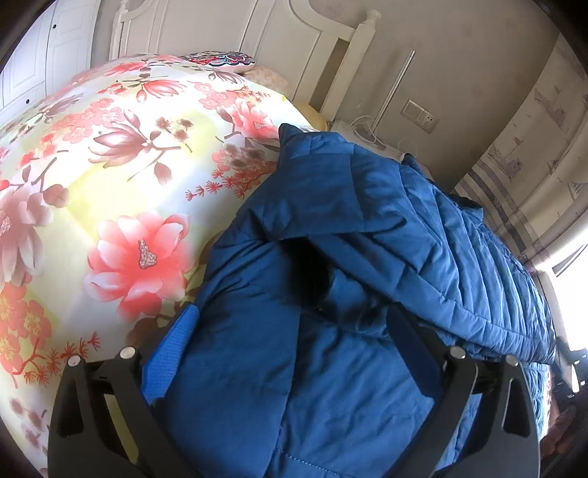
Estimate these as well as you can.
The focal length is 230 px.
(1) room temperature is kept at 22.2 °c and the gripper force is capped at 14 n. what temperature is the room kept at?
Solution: 22.2 °c
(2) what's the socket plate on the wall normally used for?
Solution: it's for plugging in electrical devices to get power.
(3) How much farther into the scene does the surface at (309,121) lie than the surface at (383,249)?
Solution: 0.642 m
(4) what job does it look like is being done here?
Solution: folding a jacket on a bed
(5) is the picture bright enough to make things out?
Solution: yes, it's well lit and things are easy to make out.
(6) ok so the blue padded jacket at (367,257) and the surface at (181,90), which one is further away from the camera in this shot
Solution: the surface at (181,90)
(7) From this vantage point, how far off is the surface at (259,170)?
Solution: 0.217 m
